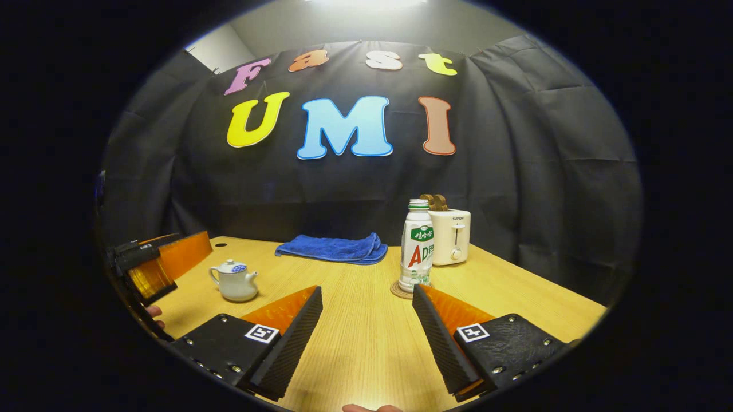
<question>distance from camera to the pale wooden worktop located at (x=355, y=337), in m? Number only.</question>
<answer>0.198</answer>
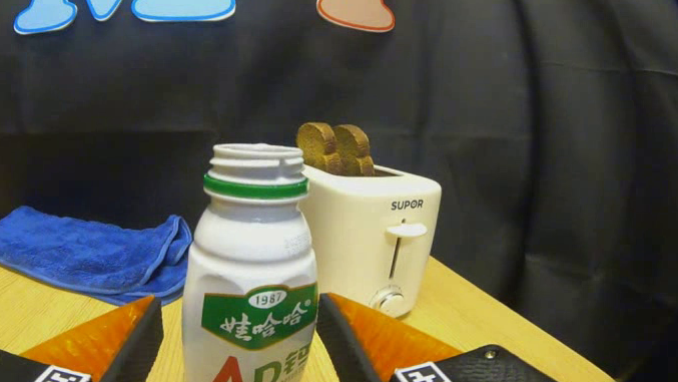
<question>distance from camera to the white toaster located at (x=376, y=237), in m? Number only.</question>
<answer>0.262</answer>
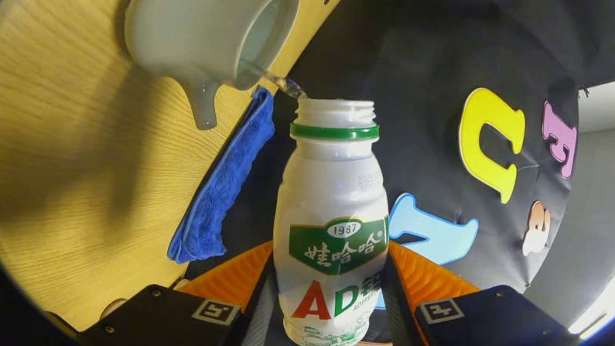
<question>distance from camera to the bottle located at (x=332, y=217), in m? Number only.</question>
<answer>0.092</answer>
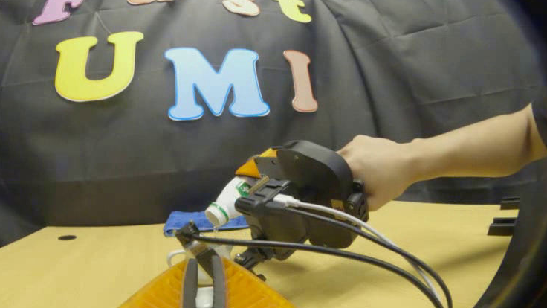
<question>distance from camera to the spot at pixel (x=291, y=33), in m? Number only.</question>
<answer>1.101</answer>
